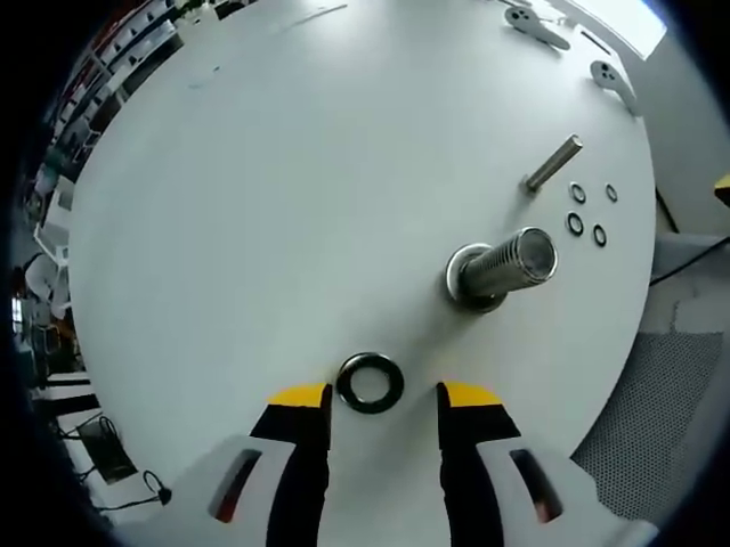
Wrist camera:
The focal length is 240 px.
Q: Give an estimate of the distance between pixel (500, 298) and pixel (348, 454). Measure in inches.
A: 5.1 in
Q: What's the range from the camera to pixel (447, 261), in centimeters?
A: 13.4 cm
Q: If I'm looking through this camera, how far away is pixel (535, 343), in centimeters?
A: 12.5 cm
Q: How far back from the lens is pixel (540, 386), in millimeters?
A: 121 mm
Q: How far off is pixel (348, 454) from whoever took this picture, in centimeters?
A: 11.8 cm
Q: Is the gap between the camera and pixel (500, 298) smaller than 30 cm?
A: Yes
